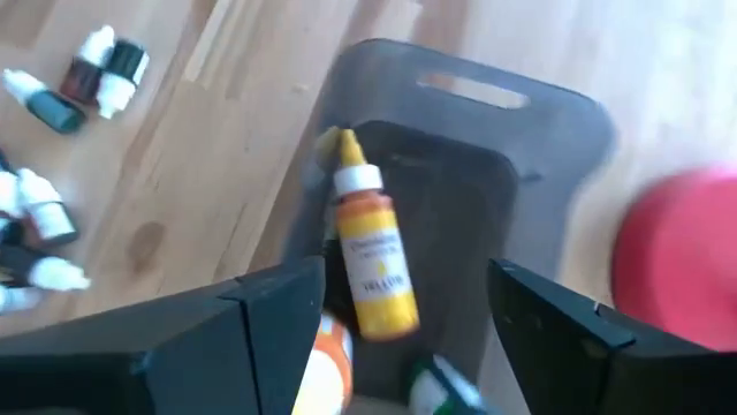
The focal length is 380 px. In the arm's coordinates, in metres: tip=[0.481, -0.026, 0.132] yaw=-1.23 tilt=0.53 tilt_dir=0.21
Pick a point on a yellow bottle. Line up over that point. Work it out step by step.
Yellow bottle: at (374, 265)
Where the gripper would land: (380, 272)
Offset right in the picture ≈ -0.003 m
Offset up in the picture ≈ 0.003 m
Picture right, in the arm's axes = (cos(yaw), sin(yaw)) = (cos(-1.23), sin(-1.23)) = (0.334, -0.942)
Picture up, in the arm's axes = (-sin(yaw), cos(yaw)) = (0.942, 0.334)
Move = offset right · picture right + offset up · picture up = -0.003 · (0.334, -0.942) + 0.003 · (0.942, 0.334) = (0.002, 0.004) m
Target = tip + move = (0.481, -0.026) + (0.002, 0.004) = (0.483, -0.022) m
Length of the move = √(0.002² + 0.004²) = 0.004 m
Already lined up (within 0.02 m)? 0.004 < 0.02, so yes
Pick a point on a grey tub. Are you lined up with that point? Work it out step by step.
Grey tub: at (553, 138)
Where the gripper would land: (380, 272)
Offset right in the picture ≈ 0.125 m
Offset up in the picture ≈ 0.093 m
Picture right, in the arm's axes = (cos(yaw), sin(yaw)) = (cos(-1.23), sin(-1.23)) = (0.334, -0.942)
Picture up, in the arm's axes = (-sin(yaw), cos(yaw)) = (0.942, 0.334)
Move = offset right · picture right + offset up · picture up = 0.125 · (0.334, -0.942) + 0.093 · (0.942, 0.334) = (0.129, -0.087) m
Target = tip + move = (0.481, -0.026) + (0.129, -0.087) = (0.610, -0.113) m
Length of the move = √(0.129² + (-0.087)²) = 0.156 m
Lined up (within 0.02 m)? 0.156 ≥ 0.02, so no
